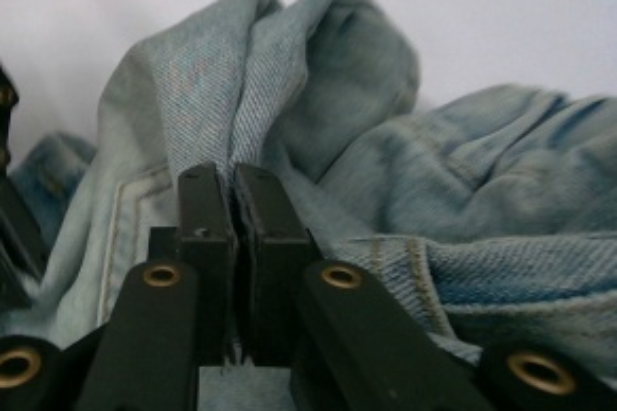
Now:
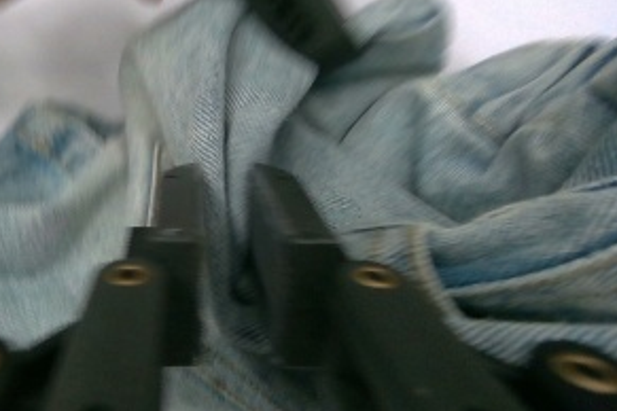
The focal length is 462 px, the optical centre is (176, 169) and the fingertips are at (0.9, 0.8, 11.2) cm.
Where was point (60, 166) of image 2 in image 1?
[65, 203]
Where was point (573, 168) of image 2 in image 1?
[561, 224]
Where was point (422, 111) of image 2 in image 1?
[399, 150]
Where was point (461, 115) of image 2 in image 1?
[437, 156]
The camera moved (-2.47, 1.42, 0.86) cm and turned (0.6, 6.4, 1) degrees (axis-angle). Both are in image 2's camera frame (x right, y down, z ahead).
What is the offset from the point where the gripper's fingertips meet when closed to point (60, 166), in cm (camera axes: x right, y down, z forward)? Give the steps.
Same point in image 1: (65, 203)
Lens distortion: small
With the camera's turn undone = (65, 203) rotated by (-0.6, -6.4, -1) degrees = (9, 212)
Disparity in x = 9 - 60 = -51 px
Pixels from centre = 9 - 176 = -167 px
Depth = (focal length * move right - pixels from centre * move ahead) / disparity = (462 * (-2.47) - (-167) * 0.86) / (-51) = (-1141.14 - (-143.62)) / (-51) = -997.52 / (-51) = 19.6 cm
Right of the camera = (x - centre x) * depth / focal length = (60 - 176) * 19.6 / 462 = -4.9 cm
Down from the camera = (y - centre y) * depth / focal length = (166 - 169) * 19.6 / 462 = -0.1 cm
Offset = (right, down, depth) - fingertips = (-4.9, -0.1, 19.6) - (0.9, 0.8, 11.2) = (-5.8, -0.9, 8.4) cm
If I closed now, would that point be between the fingertips? no
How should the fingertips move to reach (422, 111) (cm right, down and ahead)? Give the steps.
Same point in image 1: (399, 150)
Lens distortion: small
With the camera's turn undone = (399, 150) rotated by (-0.6, -6.4, -1) degrees = (338, 152)
Disparity in x = 338 - 422 = -84 px
Pixels from centre = 338 - 176 = 162 px
Depth = (focal length * move right - pixels from centre * move ahead) / disparity = (462 * (-2.47) - 162 * 0.86) / (-84) = (-1141.14 - 139.32) / (-84) = -1280.46 / (-84) = 15.2 cm
Right of the camera = (x - centre x) * depth / focal length = (422 - 176) * 15.2 / 462 = 8.1 cm
Down from the camera = (y - centre y) * depth / focal length = (111 - 169) * 15.2 / 462 = -1.9 cm
Offset = (right, down, depth) - fingertips = (8.1, -1.9, 15.2) - (0.9, 0.8, 11.2) = (7.2, -2.7, 4.0) cm
If I closed now, would that point be between the fingertips? no
